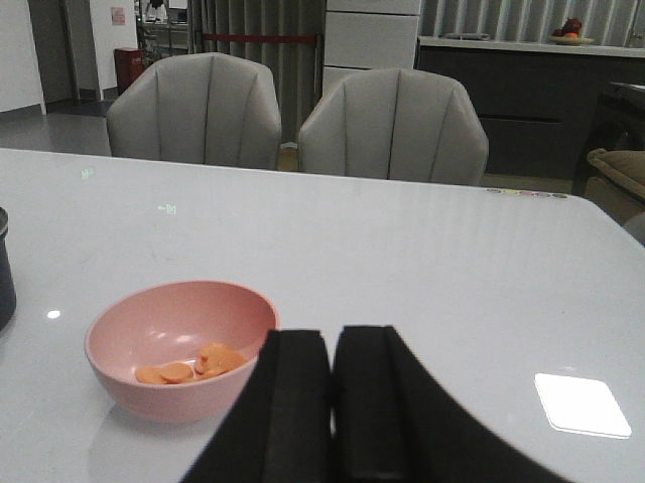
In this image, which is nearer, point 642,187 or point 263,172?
point 263,172

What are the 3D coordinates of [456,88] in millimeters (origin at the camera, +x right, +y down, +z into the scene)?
(358, -373, 1309)

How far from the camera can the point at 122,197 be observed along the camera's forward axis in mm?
764

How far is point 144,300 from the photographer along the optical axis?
1.335 ft

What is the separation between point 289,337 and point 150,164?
2.931 feet

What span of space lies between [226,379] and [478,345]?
0.246 m

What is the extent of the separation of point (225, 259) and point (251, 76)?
940mm

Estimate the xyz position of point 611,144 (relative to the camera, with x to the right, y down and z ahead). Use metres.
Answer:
(1.116, -0.328, 1.916)

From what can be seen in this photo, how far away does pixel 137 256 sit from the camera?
0.587m

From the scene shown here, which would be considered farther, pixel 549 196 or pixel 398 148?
pixel 398 148

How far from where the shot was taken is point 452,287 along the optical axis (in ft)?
1.822

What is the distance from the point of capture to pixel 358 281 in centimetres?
55.7

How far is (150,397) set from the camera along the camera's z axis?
30.4cm

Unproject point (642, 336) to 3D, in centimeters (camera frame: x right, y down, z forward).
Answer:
(31.2, 10.3, 48.4)

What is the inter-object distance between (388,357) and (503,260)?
565mm

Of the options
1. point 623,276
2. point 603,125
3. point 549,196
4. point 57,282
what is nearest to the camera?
point 57,282

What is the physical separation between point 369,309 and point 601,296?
0.266 metres

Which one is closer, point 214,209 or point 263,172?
point 214,209

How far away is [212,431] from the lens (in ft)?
1.126

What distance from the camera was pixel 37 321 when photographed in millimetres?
454

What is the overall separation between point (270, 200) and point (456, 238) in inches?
11.45

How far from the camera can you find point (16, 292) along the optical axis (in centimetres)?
49.8

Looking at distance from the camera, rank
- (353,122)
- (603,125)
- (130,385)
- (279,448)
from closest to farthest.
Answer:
(279,448), (130,385), (353,122), (603,125)
